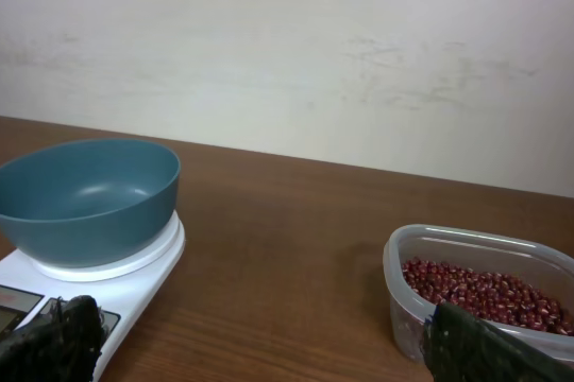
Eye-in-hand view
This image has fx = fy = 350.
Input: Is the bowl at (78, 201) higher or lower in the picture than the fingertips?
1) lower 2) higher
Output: 2
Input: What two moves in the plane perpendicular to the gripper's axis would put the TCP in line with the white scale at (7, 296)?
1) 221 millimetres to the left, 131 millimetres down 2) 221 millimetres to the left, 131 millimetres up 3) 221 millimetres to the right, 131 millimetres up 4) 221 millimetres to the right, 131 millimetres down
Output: 1
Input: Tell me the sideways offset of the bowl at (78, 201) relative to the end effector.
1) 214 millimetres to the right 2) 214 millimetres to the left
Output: 2
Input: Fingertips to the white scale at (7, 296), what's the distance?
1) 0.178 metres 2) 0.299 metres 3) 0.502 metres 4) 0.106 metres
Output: 2
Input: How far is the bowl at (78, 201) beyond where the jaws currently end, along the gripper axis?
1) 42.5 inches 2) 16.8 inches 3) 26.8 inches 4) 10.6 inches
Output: 4
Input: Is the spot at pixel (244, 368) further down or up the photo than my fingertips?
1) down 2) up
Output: 1
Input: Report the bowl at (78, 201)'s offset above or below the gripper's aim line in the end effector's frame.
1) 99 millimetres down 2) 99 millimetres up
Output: 1
